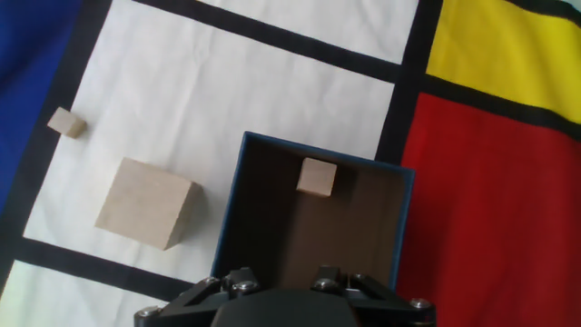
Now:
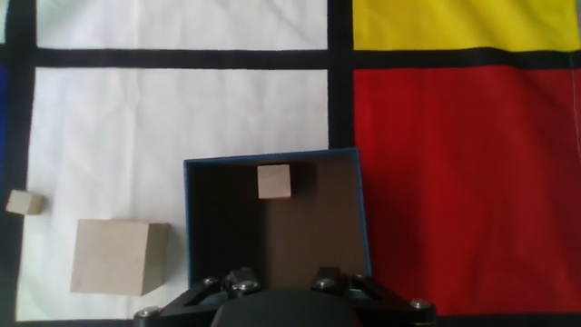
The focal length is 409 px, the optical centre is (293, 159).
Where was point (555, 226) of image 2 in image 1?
[562, 298]
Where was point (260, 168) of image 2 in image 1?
[307, 160]
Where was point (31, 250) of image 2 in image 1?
[58, 171]
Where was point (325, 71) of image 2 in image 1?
[392, 85]
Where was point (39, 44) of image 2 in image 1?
out of view
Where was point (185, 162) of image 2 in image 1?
[245, 133]
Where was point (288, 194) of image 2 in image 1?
[327, 193]
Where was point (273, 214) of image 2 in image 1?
[303, 208]
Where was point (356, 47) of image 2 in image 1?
[428, 71]
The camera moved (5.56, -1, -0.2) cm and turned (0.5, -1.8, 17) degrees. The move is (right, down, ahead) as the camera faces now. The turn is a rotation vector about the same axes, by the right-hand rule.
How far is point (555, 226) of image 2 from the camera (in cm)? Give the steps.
Same point in image 1: (562, 298)
Lens distortion: small
Corrected for the turn = (562, 298) rotated by (-0.5, 1.8, -17) degrees = (612, 216)
Shift in x = 612 − 555 = 57 px
Pixels from centre = 612 − 293 = 319 px
Depth = (focal length × move right − pixels from centre × move ahead) ÷ shift = (409 × 5.56 − 319 × (-0.2)) ÷ 57 = (2274.04 − (-63.8)) ÷ 57 = 2337.84 ÷ 57 = 41.0 cm
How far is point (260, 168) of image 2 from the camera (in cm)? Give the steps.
Same point in image 1: (307, 160)
Lens distortion: small
Corrected for the turn = (307, 160) rotated by (-0.5, 1.8, -17) degrees = (320, 157)
Shift in x = 320 − 260 = 60 px
Pixels from centre = 320 − 293 = 27 px
Depth = (focal length × move right − pixels from centre × move ahead) ÷ shift = (409 × 5.56 − 27 × (-0.2)) ÷ 60 = (2274.04 − (-5.4)) ÷ 60 = 2279.44 ÷ 60 = 38.0 cm
